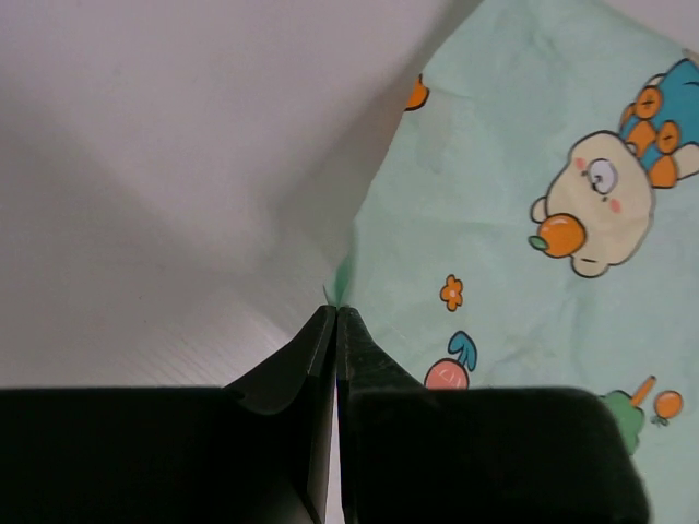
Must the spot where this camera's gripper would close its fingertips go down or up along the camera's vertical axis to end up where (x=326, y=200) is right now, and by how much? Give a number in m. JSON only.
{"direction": "up", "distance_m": 0.046}

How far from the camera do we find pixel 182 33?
0.164 meters

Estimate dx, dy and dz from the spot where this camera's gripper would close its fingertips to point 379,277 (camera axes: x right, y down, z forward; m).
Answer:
(0.018, -0.012, 0.050)

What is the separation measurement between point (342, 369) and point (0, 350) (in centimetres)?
15.7

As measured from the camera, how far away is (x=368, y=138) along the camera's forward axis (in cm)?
18.9

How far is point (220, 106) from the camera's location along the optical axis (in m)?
0.172

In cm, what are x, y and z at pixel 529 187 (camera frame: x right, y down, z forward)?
(8.6, -4.0, 20.8)

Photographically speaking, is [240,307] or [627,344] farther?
[627,344]

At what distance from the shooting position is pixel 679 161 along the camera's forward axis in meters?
0.222

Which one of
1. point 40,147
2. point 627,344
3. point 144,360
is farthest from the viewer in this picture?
point 627,344

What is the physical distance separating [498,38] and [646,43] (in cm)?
8.1

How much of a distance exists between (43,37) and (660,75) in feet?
0.892

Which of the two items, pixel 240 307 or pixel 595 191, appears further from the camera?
pixel 595 191

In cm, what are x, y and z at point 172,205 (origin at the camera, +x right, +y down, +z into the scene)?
(-7.4, -2.6, 17.4)

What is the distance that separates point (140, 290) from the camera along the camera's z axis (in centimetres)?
17.6

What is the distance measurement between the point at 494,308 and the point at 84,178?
191 millimetres

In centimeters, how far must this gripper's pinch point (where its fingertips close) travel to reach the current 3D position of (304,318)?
5.0

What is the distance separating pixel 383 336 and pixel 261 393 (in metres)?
0.133

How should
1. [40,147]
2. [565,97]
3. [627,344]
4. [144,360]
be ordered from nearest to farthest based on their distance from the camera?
[40,147]
[144,360]
[565,97]
[627,344]

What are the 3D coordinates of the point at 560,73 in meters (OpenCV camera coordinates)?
(0.099, -0.092, 0.200)

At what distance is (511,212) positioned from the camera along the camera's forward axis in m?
0.209

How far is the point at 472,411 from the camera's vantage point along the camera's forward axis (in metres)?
0.033

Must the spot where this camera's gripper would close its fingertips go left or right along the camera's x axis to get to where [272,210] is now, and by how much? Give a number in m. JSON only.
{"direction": "left", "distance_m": 0.029}

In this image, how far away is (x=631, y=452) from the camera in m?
0.260

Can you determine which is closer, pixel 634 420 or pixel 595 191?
pixel 595 191

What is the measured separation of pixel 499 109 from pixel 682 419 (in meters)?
0.233

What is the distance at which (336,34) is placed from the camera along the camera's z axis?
0.585 feet
